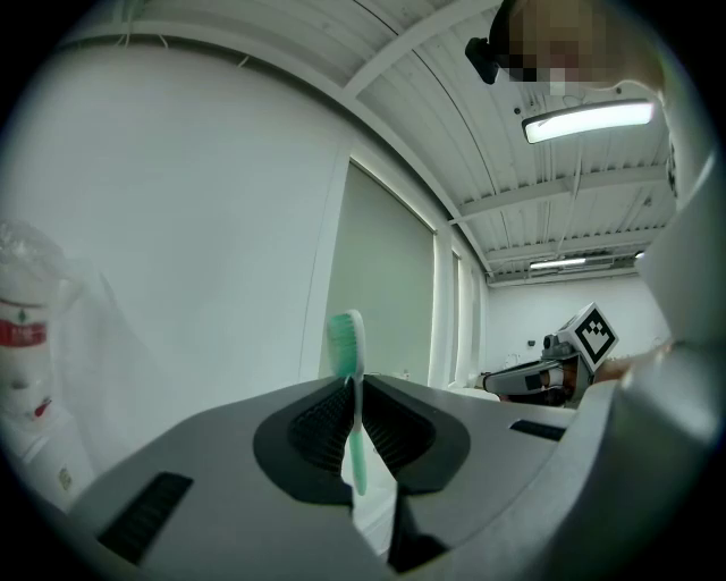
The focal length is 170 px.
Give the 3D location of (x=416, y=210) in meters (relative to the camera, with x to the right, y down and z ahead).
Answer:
(0.644, -0.928, 1.803)

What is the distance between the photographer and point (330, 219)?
0.85m

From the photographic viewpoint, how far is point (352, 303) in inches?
43.75

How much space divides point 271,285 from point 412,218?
171.1 centimetres

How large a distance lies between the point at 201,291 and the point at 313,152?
0.89 m

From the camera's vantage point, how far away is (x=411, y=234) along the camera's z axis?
176.3cm

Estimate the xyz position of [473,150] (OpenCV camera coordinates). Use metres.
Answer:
(1.091, -1.364, 1.192)

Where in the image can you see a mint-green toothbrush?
(346,345)

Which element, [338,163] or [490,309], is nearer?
[338,163]

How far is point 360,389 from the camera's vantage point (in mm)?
96

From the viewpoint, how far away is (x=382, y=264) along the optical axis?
136.8 cm

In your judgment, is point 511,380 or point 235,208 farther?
point 235,208

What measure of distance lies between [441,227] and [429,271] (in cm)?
66.3

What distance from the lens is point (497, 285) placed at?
4.02 metres

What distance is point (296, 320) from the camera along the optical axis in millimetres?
695

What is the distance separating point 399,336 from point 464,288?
2.11 m

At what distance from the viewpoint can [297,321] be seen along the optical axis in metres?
0.70

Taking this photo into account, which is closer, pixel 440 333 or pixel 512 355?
pixel 440 333
